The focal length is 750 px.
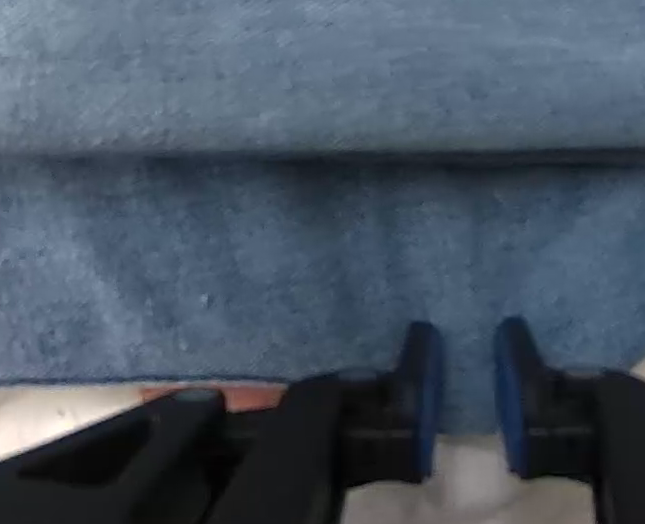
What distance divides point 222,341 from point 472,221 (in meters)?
0.058

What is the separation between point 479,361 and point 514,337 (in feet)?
0.096

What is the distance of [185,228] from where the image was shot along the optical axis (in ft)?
0.453

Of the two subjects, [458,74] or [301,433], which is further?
[458,74]

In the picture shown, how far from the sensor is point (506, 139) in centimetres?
14.1

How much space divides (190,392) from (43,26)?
0.066 metres

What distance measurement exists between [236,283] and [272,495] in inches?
2.68

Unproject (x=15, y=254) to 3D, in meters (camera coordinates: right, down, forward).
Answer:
(-0.057, 0.000, 0.128)

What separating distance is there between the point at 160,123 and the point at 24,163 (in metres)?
0.029

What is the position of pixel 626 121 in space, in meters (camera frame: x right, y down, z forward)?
(0.066, -0.030, 0.150)

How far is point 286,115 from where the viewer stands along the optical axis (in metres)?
0.127

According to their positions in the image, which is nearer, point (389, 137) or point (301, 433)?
point (301, 433)

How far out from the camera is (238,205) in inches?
5.54

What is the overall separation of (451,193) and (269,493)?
91 mm

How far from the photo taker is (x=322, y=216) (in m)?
0.146

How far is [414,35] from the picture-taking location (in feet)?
0.447

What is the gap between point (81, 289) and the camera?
133mm

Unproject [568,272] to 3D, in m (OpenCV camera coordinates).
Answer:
(0.057, 0.003, 0.165)

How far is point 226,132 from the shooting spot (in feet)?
0.409

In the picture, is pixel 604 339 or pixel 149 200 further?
pixel 604 339

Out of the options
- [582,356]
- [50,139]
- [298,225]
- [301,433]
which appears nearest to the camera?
[301,433]

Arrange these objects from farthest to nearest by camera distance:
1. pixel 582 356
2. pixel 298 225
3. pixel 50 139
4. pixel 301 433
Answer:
pixel 582 356 → pixel 298 225 → pixel 50 139 → pixel 301 433

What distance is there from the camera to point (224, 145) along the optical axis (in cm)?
12.6
